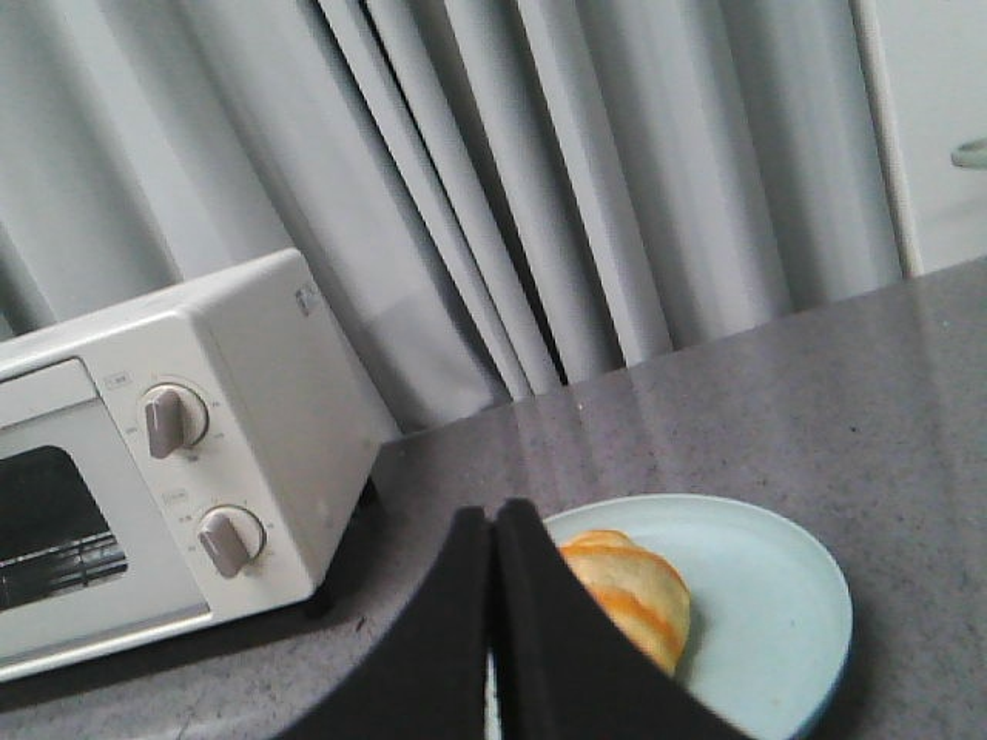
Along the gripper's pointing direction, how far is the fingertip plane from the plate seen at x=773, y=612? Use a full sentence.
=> Measured along the approach axis, the fingertips are short of the plate seen at x=773, y=612 by 16.9 cm.
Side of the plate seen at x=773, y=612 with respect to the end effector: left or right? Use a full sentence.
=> To line up with the plate seen at x=773, y=612, the gripper must shift right.
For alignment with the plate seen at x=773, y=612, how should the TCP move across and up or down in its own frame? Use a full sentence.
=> The in-plane displacement from the gripper axis to the plate seen at x=773, y=612 amounts to 12.1 cm to the right and 15.0 cm down.
